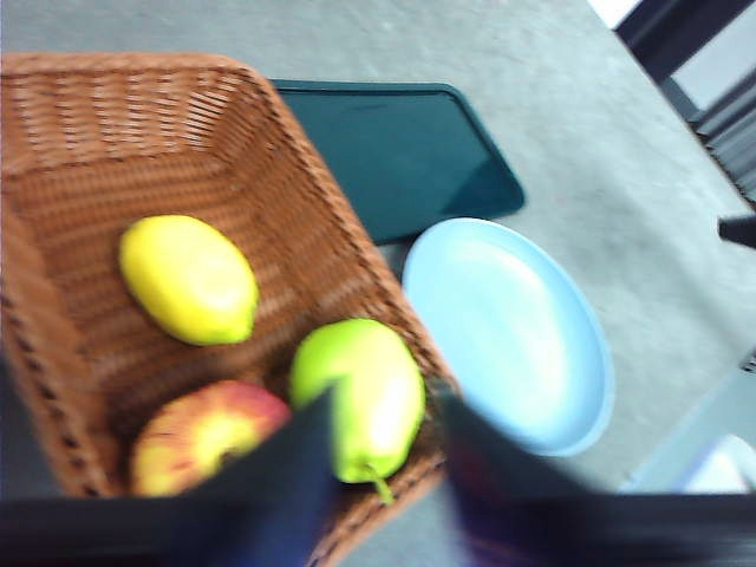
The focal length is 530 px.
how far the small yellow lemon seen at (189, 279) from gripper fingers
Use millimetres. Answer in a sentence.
The separation between the fingertips and the small yellow lemon seen at (189, 279) measures 167 millimetres.

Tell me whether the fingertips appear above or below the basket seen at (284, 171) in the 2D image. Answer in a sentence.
In the 2D image, the fingertips are below the basket seen at (284, 171).

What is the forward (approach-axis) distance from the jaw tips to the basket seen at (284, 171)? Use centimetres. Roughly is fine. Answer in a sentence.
The approach depth from the fingertips to the basket seen at (284, 171) is about 24 centimetres.

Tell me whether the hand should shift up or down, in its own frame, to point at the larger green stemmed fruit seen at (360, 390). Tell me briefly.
The gripper should go down.

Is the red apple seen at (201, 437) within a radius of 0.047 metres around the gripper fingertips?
no

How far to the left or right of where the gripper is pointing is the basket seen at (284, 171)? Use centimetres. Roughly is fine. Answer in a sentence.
The side offset from the fingertips to the basket seen at (284, 171) works out to 7 centimetres left.

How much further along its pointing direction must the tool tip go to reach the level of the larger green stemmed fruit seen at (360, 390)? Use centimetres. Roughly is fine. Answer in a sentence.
Ignoring sideways offset, the larger green stemmed fruit seen at (360, 390) is ahead of the fingertips along the approach axis by 11 centimetres.

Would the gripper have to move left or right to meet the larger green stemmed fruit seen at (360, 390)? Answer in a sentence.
In the photo, the larger green stemmed fruit seen at (360, 390) is found to the left of the gripper.

